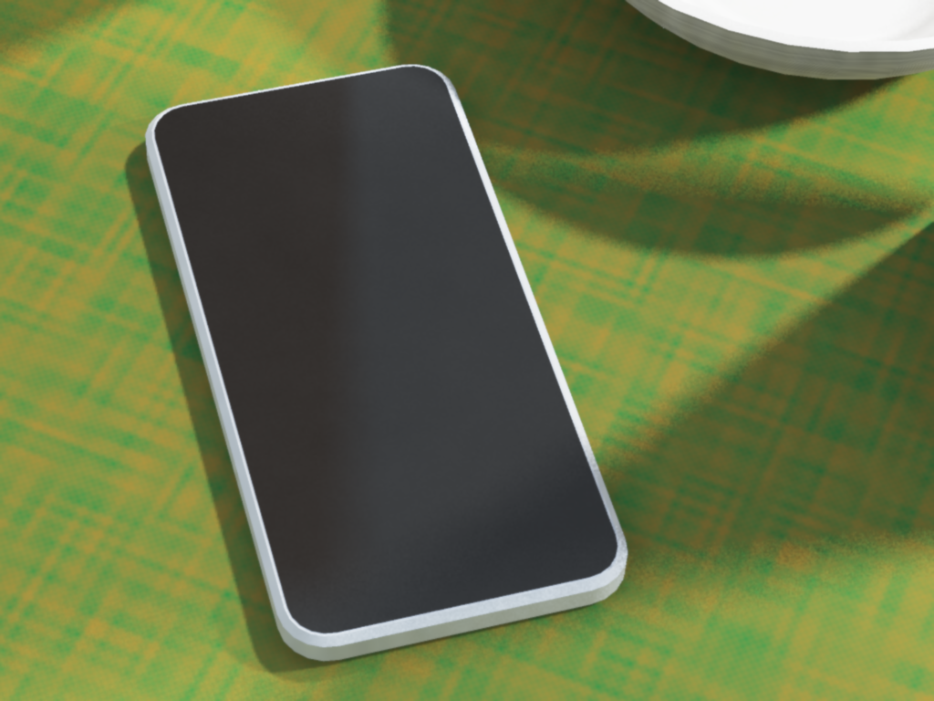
Find the distance between point (772, 551) and the camera. Measure in centimetres. Tell me briefly. 54.6 centimetres, roughly.
I want to know how far point (717, 654) is from the camera. Measure in centimetres. Tell me briefly. Roughly 53.1 centimetres.
Work out how far the phone at (379, 365) is from the camera's viewpoint. Measure in centimetres. Answer in a sentence. I'd say 56.2 centimetres.
What distance separates point (503, 528) from the camera? Measure in centimetres. Answer in a sentence. It's 53.7 centimetres away.
What depth does the camera see point (366, 410) at? Measure in centimetres. Tell me briefly. Looks like 55.4 centimetres.
Let me know whether point (345, 606) is farther from the camera than 30 centimetres. True or false? True
Find the distance between point (311, 301) and the camera. Measure in centimetres. Tell me briefly. Maybe 57.1 centimetres.
Depth estimate for point (499, 613), please. Measure in centimetres. Tell me briefly. Close to 52.9 centimetres.
